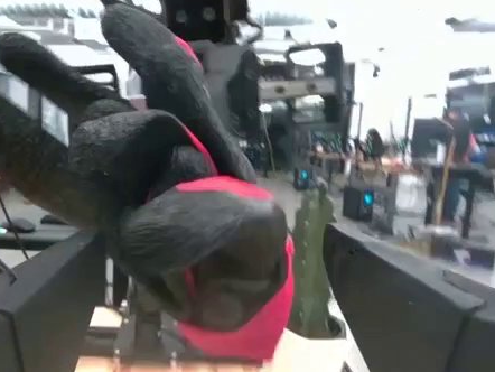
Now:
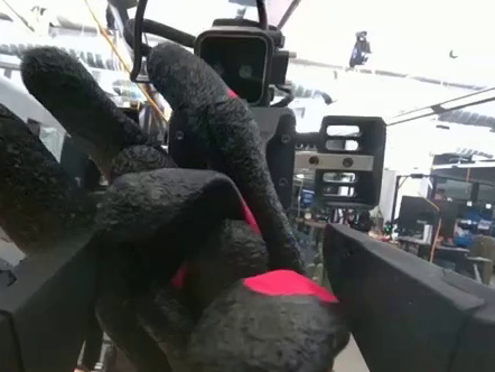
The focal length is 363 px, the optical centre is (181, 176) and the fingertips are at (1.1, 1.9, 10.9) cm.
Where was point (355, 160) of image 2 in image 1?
[318, 84]
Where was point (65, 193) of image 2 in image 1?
[49, 147]
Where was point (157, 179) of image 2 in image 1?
[106, 122]
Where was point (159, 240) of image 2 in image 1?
[121, 171]
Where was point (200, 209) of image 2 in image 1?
[147, 140]
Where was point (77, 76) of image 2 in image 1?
[36, 52]
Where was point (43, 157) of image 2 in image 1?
[25, 121]
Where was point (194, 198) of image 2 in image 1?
[137, 132]
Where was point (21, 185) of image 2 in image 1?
[14, 147]
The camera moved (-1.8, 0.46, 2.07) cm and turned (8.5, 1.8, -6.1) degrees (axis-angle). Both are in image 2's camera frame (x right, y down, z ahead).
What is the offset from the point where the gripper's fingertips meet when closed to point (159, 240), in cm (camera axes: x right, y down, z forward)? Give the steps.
Same point in image 1: (121, 171)
Lens distortion: small
Corrected for the turn = (121, 171) rotated by (-8.5, -1.8, 6.1) degrees = (107, 218)
Parallax in x = 107 - 159 = -52 px
Pixels from centre = 107 - 181 = -74 px
Depth = (focal length × move right - pixels from centre × move ahead) / parallax = (363 × (-1.8) - (-74) × 2.07) / (-52) = (-653.4 - (-153.18)) / (-52) = -500.22 / (-52) = 9.6 cm
Right of the camera = (x - centre x) × depth / focal length = (159 - 181) × 9.6 / 363 = -0.6 cm
Down from the camera = (y - centre y) × depth / focal length = (240 - 176) × 9.6 / 363 = 1.7 cm
Offset = (right, down, depth) - fingertips = (-0.6, 1.7, 9.6) - (1.1, 1.9, 10.9) = (-1.7, -0.2, -1.3) cm
Between the fingers? yes
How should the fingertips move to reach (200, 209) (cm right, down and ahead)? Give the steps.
Same point in image 1: (147, 140)
Lens distortion: small
Corrected for the turn = (147, 140) rotated by (-8.5, -1.8, 6.1) degrees = (137, 190)
Parallax in x = 137 - 200 = -63 px
Pixels from centre = 137 - 181 = -44 px
Depth = (focal length × move right - pixels from centre × move ahead) / parallax = (363 × (-1.8) - (-44) × 2.07) / (-63) = (-653.4 - (-91.08)) / (-63) = -562.32 / (-63) = 8.9 cm
Right of the camera = (x - centre x) × depth / focal length = (200 - 181) × 8.9 / 363 = 0.5 cm
Down from the camera = (y - centre y) × depth / focal length = (209 - 176) × 8.9 / 363 = 0.8 cm
Offset = (right, down, depth) - fingertips = (0.5, 0.8, 8.9) - (1.1, 1.9, 10.9) = (-0.6, -1.1, -2.0) cm
Between the fingers? maybe
